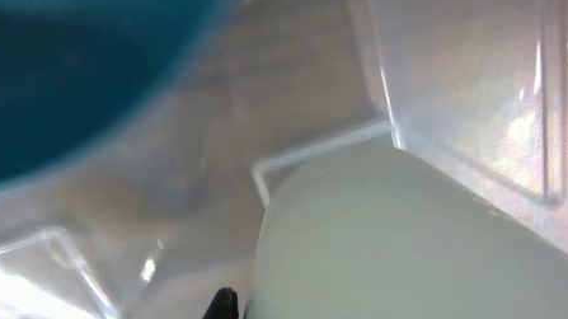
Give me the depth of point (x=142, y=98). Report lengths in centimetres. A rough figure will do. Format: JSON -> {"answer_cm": 11}
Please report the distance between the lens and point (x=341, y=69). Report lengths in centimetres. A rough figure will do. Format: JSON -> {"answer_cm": 19}
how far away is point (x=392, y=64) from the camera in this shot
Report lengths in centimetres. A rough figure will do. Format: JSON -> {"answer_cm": 19}
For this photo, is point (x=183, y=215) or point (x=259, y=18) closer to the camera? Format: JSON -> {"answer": "point (x=259, y=18)"}
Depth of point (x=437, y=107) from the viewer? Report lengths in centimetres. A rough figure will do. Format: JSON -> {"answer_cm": 20}
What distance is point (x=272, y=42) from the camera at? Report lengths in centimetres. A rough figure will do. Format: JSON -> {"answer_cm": 18}
